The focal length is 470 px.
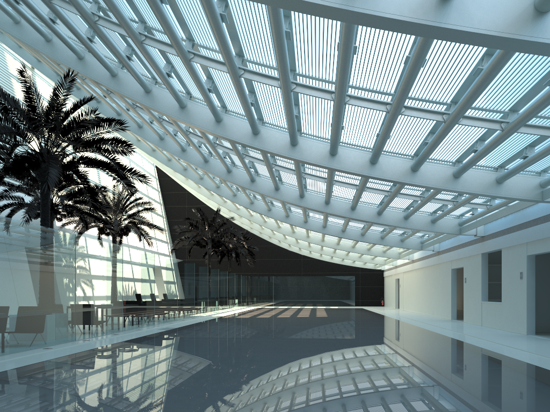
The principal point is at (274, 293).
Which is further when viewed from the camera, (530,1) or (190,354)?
(190,354)

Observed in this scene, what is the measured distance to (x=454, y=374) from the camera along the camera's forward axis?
7131 mm

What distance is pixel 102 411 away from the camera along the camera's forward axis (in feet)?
16.0

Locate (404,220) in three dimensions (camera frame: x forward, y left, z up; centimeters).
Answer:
(1682, -466, 260)

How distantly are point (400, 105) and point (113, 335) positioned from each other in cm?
959

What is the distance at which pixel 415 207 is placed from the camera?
14859 mm

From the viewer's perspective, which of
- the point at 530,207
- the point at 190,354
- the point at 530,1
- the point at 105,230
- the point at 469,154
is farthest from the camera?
the point at 105,230

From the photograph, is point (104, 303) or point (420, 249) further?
point (420, 249)

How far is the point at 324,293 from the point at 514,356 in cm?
3141

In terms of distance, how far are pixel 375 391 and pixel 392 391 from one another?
21 cm

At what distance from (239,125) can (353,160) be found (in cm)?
286

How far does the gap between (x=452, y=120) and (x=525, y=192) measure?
4.07 metres

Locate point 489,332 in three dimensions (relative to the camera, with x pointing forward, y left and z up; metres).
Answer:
(14.19, -6.50, -1.19)

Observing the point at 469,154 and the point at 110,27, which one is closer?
the point at 110,27

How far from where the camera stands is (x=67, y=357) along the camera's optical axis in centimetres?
904

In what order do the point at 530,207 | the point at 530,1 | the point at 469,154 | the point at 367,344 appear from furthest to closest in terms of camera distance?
the point at 530,207 → the point at 367,344 → the point at 469,154 → the point at 530,1

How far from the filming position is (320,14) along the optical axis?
16.6ft

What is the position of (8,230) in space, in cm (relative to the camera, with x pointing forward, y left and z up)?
(906, 515, 121)

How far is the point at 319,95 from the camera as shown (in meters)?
8.11

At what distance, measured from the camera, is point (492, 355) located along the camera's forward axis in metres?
9.20

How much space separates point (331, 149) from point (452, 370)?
18.8 ft

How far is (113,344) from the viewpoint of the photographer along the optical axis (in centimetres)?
1120

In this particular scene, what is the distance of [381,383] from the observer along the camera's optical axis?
6409 millimetres
